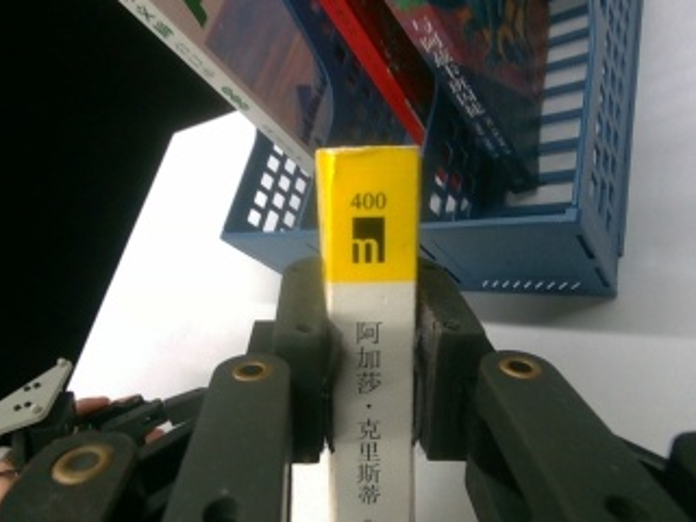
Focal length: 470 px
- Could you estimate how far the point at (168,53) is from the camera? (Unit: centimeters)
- around 161.5 cm
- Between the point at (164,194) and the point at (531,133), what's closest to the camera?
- the point at (531,133)
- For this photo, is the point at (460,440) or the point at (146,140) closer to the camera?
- the point at (460,440)
